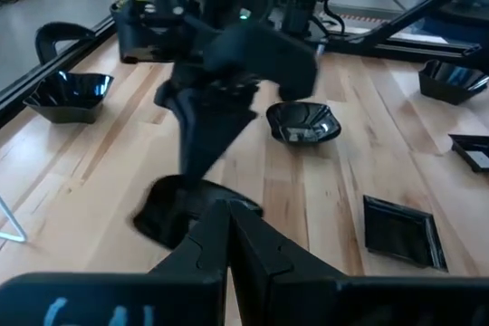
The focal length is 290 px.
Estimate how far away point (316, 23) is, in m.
0.60
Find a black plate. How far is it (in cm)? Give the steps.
Pixel: (304, 123)
Edges: (269, 123), (339, 123)
Size in pixels = 339 - 269 = 70 px
Real size ≈ 8.7 cm
Depth = focal length × real size / size in pixels = 290 × 8.7 / 70 = 36.0 cm
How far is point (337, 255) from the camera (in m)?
0.26
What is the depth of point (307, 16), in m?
0.57
